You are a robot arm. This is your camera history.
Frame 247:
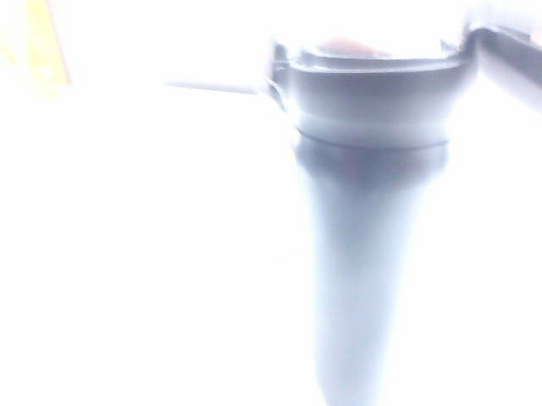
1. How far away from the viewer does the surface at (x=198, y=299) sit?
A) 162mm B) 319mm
B) 319mm
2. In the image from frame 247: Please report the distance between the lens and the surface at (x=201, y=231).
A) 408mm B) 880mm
A) 408mm
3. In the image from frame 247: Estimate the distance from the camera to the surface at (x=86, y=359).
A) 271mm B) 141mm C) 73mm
A) 271mm
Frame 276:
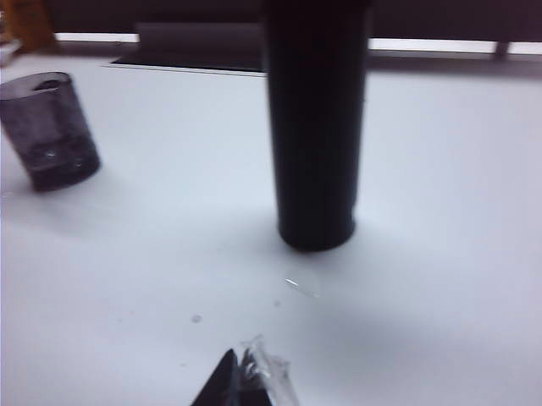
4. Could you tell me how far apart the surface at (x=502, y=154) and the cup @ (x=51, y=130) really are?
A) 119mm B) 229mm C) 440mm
C) 440mm
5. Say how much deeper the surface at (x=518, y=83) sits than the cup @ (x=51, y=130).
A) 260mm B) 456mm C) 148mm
C) 148mm
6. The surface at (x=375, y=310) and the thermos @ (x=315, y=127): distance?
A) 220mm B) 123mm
B) 123mm
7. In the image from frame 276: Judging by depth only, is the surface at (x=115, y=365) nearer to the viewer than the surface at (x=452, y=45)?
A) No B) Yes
B) Yes
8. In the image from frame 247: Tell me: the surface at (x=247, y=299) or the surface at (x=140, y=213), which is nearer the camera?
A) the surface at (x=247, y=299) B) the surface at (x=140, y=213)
A) the surface at (x=247, y=299)
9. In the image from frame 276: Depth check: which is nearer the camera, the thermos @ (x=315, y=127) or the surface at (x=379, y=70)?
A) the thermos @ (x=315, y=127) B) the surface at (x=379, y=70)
A) the thermos @ (x=315, y=127)
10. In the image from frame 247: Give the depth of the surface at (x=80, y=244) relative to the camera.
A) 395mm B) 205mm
A) 395mm
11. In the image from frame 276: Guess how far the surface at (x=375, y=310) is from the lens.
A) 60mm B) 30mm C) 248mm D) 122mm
C) 248mm
